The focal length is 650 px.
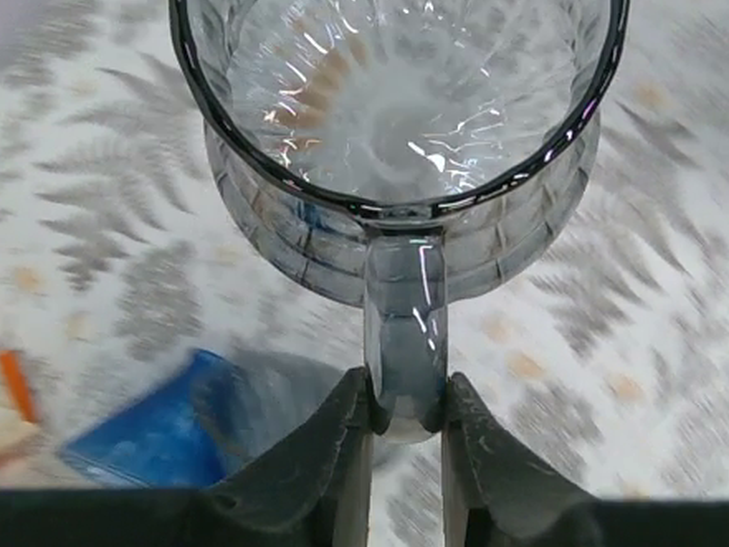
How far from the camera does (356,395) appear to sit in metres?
0.12

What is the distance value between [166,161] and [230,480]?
13.96 inches

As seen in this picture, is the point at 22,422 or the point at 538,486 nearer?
the point at 538,486

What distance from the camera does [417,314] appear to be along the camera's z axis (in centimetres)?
11.6

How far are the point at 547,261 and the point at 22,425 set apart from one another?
315 mm

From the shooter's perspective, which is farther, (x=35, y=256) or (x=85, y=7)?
(x=85, y=7)

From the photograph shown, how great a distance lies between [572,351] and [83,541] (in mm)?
359

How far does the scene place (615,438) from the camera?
13.87 inches

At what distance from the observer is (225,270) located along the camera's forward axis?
0.39 metres

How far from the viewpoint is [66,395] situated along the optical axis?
15.32 inches

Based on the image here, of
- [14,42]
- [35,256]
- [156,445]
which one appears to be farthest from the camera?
[14,42]

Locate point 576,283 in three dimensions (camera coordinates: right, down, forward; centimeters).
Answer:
(12.4, 0.6, 37.1)

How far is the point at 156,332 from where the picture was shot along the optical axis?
15.39 inches

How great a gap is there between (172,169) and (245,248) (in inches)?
2.72

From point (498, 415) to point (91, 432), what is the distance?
0.699 ft

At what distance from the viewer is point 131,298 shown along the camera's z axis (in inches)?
15.60

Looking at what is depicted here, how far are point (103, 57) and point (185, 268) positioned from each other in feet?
0.49

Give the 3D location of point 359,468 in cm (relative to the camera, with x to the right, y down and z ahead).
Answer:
(-0.1, 3.2, 10.5)

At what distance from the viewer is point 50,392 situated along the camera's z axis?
39.1 cm

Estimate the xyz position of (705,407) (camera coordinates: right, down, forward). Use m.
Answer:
(0.195, 0.076, 0.350)

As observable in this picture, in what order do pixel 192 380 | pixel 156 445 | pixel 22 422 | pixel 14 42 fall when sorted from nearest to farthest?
pixel 156 445, pixel 192 380, pixel 22 422, pixel 14 42

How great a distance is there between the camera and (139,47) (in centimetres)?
42.7

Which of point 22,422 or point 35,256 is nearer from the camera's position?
point 22,422
